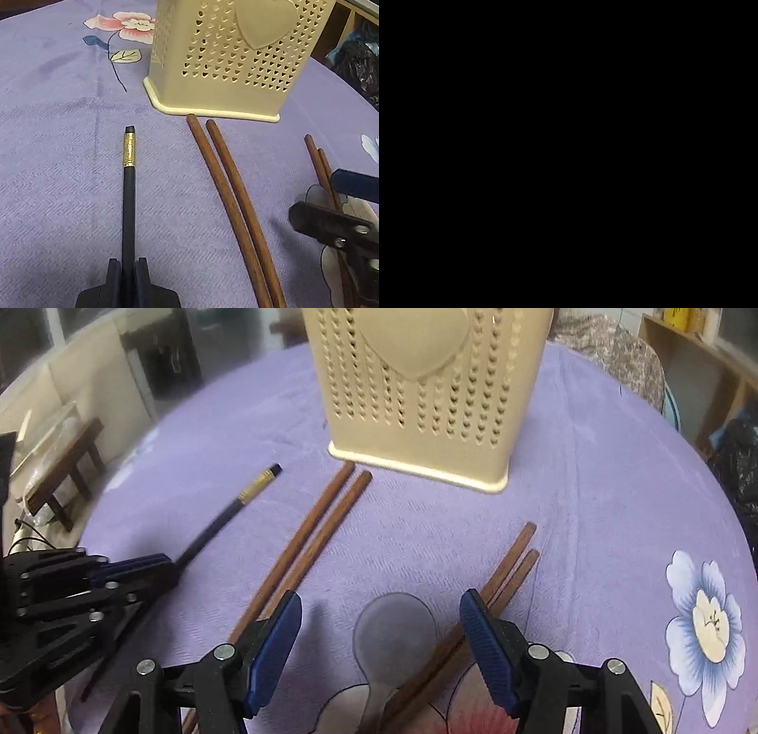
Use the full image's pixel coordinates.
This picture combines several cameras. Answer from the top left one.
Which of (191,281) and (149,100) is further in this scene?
(149,100)

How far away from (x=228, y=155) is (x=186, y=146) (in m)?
0.03

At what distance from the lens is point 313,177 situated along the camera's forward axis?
8.67 inches

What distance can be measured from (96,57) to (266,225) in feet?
0.76

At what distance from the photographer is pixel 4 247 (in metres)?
0.10

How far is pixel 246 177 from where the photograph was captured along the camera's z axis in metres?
0.19

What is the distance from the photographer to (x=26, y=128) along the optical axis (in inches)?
6.57

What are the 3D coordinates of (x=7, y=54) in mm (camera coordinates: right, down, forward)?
(-190, -120, 244)

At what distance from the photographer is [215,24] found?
0.585 feet

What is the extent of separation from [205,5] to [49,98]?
0.14 meters

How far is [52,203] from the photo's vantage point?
5.19 inches

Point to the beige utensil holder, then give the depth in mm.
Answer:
(235, 30), 186 mm

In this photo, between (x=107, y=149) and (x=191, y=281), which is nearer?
(x=191, y=281)

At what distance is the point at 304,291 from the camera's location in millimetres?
138

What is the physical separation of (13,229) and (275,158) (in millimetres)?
194

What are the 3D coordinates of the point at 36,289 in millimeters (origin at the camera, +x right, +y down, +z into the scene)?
(-65, 59, 97)

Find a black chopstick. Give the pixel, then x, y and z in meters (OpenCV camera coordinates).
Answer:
(128,188), at (-0.034, 0.019, 0.153)

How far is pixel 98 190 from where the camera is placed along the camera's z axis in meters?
0.15

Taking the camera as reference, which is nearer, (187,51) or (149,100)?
(187,51)
